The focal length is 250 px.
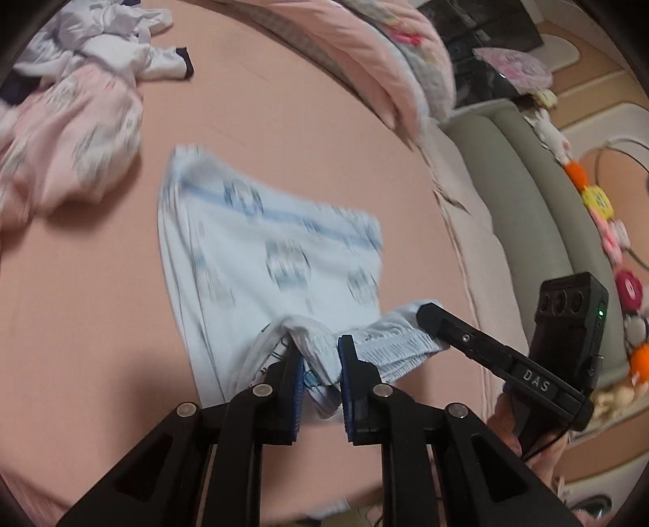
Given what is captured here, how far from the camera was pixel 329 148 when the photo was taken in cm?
32.1

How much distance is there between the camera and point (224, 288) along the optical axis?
0.16 meters

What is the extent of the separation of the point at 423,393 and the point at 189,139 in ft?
1.26

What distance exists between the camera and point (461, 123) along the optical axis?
1.13 metres

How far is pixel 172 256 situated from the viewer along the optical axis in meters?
0.14

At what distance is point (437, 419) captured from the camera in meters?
0.06

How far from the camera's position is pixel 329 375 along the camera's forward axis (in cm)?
9.9

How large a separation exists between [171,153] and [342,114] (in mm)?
361

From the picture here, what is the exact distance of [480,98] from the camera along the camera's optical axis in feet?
4.97

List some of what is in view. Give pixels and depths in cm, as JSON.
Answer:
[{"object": "pink bed sheet", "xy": [325, 134], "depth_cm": 33.0}]

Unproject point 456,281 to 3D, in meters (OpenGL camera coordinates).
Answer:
(0.309, -0.018, -0.511)

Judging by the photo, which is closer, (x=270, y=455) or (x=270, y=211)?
(x=270, y=455)

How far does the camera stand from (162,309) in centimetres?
13.0

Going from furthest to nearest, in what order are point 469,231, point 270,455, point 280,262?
point 469,231, point 280,262, point 270,455

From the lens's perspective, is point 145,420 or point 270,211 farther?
point 270,211

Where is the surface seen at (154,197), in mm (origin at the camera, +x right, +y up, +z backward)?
(-120, 55, -145)

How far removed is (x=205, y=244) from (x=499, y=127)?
5.337 ft

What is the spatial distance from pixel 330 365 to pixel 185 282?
103mm
